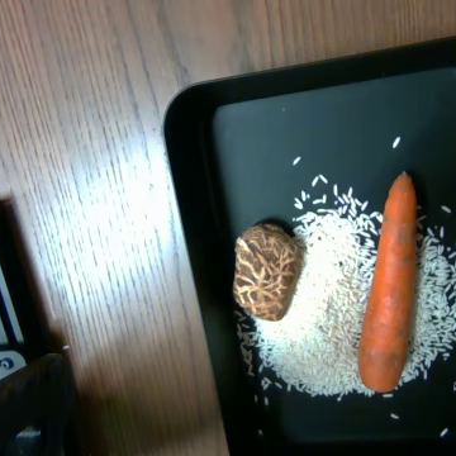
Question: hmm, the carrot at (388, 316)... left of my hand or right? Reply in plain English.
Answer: The carrot at (388, 316)? right.

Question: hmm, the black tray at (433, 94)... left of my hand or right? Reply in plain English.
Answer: The black tray at (433, 94)? right.

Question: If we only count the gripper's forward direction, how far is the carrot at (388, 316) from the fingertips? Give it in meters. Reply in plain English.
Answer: Roughly 0.129 m.

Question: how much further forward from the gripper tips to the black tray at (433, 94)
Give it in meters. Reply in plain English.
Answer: It's 0.177 m.

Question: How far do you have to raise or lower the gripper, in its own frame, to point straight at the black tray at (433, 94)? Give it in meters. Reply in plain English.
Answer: About 0.038 m up.

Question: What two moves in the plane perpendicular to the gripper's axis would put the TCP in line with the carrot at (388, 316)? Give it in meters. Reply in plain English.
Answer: It's 0.074 m right and 0.084 m down.

